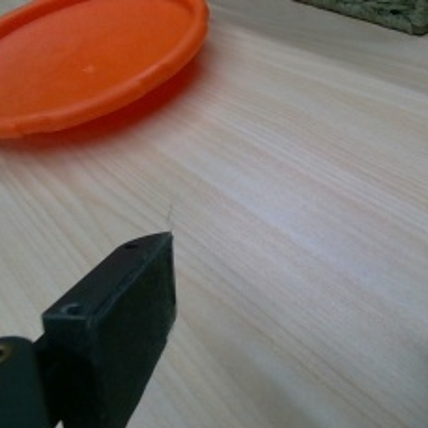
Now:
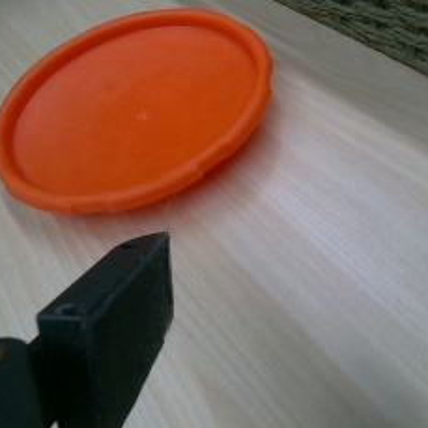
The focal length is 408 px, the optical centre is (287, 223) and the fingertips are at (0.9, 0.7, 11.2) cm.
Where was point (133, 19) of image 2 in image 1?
out of view
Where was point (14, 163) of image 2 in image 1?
out of view
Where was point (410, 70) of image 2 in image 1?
[335, 14]
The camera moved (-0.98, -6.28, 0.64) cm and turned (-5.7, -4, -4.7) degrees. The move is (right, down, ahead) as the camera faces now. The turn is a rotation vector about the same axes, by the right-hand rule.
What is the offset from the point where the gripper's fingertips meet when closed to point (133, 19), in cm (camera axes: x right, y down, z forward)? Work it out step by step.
Same point in image 1: out of view, so can't triangulate
Estimated depth ≈ 25.0 cm
Right of the camera ≈ -9.5 cm
Down from the camera ≈ -12.7 cm
From the fingertips = (right, down, depth) - fingertips = (-9.5, -12.7, 25.0) - (0.9, 0.7, 11.2) = (-10.4, -13.4, 13.8) cm
Between the fingers? no
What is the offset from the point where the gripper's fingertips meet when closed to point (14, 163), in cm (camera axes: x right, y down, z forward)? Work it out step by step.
Same point in image 1: out of view, so can't triangulate
Estimated depth ≈ 20.0 cm
Right of the camera = (x - centre x) × depth / focal length = (14 - 287) × 20.0 / 408 = -13.4 cm
Down from the camera = (y - centre y) × depth / focal length = (163 - 223) × 20.0 / 408 = -2.9 cm
From the fingertips = (right, down, depth) - fingertips = (-13.4, -2.9, 20.0) - (0.9, 0.7, 11.2) = (-14.3, -3.6, 8.8) cm
Between the fingers? no
